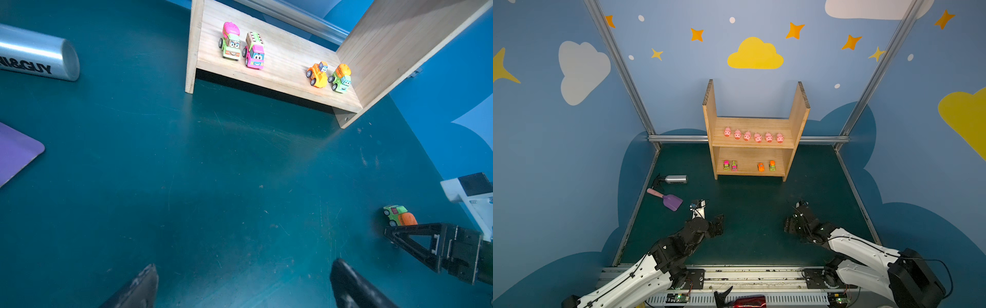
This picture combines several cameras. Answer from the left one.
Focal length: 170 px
How far past the fingertips, in the pointing direction, is the orange car @ [317, 75]?
Answer:
approximately 31.5 centimeters
Compute the lateral displacement of the green-pink truck @ [230, 40] from the center of the fingertips.
Answer:
1.4 centimeters to the left
Tell me how far the end effector's fingertips are from the pink bus @ [254, 50].
Answer:
approximately 29.5 centimeters
